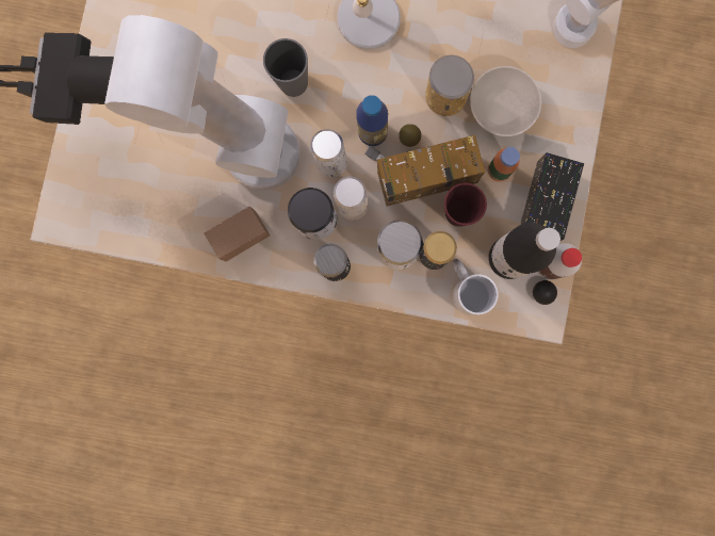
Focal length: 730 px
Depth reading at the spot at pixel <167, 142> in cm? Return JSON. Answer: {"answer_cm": 130.6}
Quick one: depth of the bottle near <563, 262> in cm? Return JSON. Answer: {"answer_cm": 113.2}
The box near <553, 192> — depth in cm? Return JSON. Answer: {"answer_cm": 120.7}
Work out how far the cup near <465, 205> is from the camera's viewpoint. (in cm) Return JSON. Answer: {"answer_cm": 127.8}
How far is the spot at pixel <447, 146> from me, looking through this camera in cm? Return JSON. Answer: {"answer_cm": 119.0}
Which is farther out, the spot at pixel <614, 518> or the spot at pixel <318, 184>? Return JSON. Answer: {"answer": "spot at pixel <614, 518>"}
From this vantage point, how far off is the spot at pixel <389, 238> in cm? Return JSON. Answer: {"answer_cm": 117.1}
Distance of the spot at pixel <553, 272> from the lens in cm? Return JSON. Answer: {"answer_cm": 117.4}
